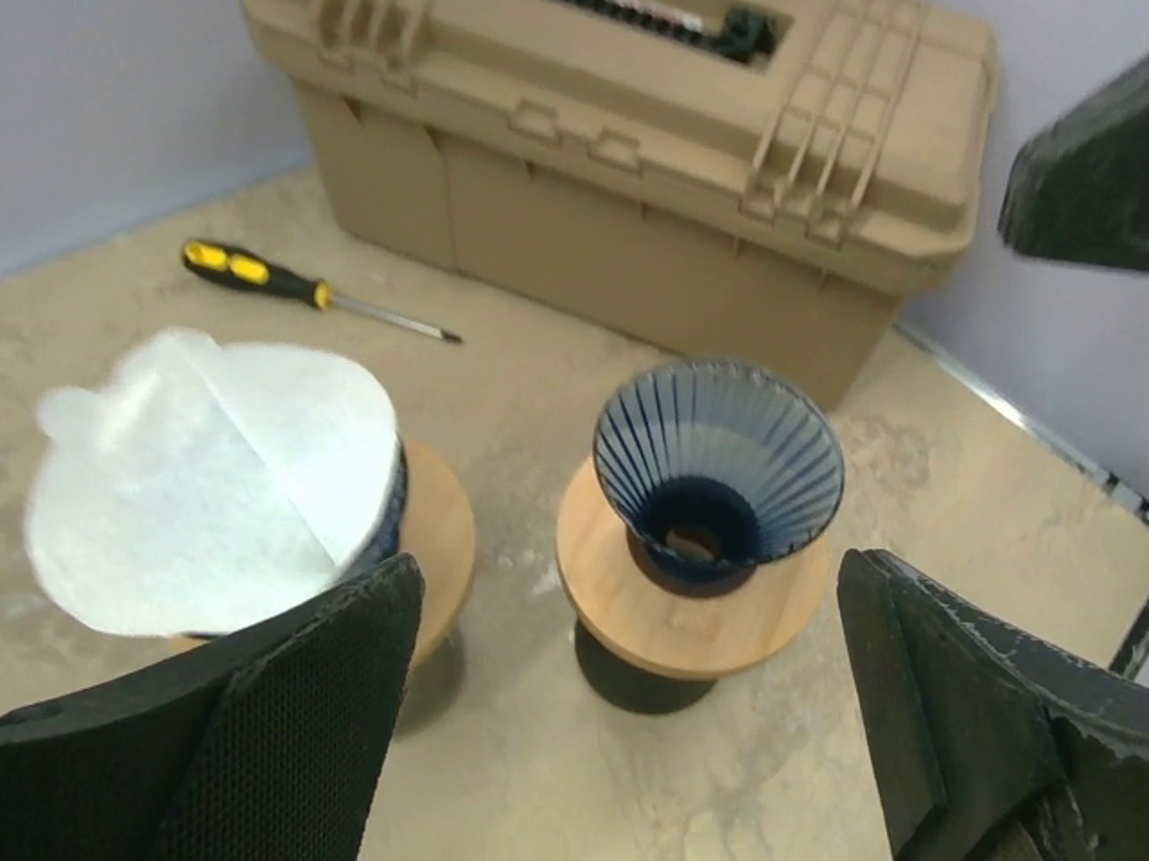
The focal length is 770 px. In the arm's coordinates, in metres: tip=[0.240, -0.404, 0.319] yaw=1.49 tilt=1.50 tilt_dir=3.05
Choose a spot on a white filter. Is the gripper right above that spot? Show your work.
White filter: at (216, 470)
Where the gripper would land: (575, 848)
Gap right in the picture ≈ -0.129 m
Gap up in the picture ≈ 0.068 m
Picture right, in the arm's axes = (cos(yaw), sin(yaw)) = (cos(1.49), sin(1.49)) = (0.081, 0.997)
Picture up, in the arm's axes = (-sin(yaw), cos(yaw)) = (-0.997, 0.081)
Move = gap right · picture right + gap up · picture up = -0.129 · (0.081, 0.997) + 0.068 · (-0.997, 0.081) = (-0.078, -0.123) m
Target = tip + move = (0.240, -0.404) + (-0.078, -0.123) = (0.162, -0.527) m
Distance to move = √((-0.078)² + (-0.123)²) = 0.146 m
Lined up (within 0.02 m)? 0.146 ≥ 0.02, so no
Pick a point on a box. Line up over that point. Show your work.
Box: at (702, 180)
Where the gripper would land: (575, 848)
Gap right in the picture ≈ 0.035 m
Gap up in the picture ≈ 0.295 m
Picture right, in the arm's axes = (cos(yaw), sin(yaw)) = (cos(1.49), sin(1.49)) = (0.081, 0.997)
Picture up, in the arm's axes = (-sin(yaw), cos(yaw)) = (-0.997, 0.081)
Move = gap right · picture right + gap up · picture up = 0.035 · (0.081, 0.997) + 0.295 · (-0.997, 0.081) = (-0.291, 0.059) m
Target = tip + move = (0.240, -0.404) + (-0.291, 0.059) = (-0.051, -0.345) m
Distance to move = √((-0.291)² + 0.059²) = 0.297 m
Lined up before moving (within 0.02 m)? 0.297 ≥ 0.02, so no
